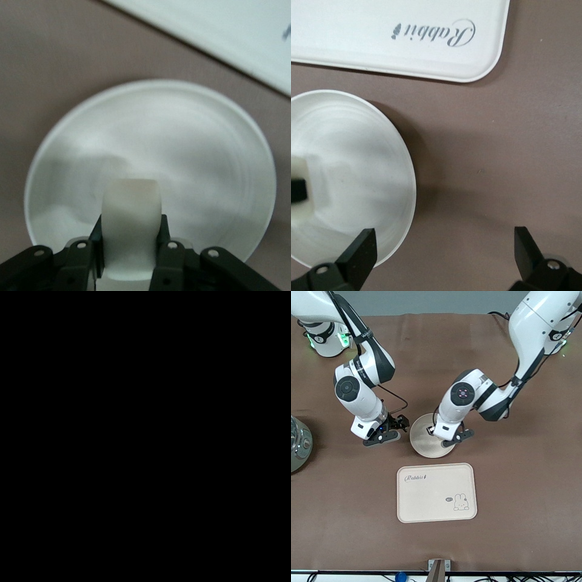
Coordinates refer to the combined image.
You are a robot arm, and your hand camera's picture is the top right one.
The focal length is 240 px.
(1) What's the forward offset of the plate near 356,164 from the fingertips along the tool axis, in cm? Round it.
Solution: 11 cm or so.
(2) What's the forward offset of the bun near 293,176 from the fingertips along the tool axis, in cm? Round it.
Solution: 10 cm or so.
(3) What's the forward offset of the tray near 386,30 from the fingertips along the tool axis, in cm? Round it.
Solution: 10 cm or so.
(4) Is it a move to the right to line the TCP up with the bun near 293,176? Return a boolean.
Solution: False
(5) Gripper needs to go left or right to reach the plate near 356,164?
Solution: I'm going with left.
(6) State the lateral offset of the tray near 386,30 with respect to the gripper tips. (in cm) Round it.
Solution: Looks like 7 cm to the left.
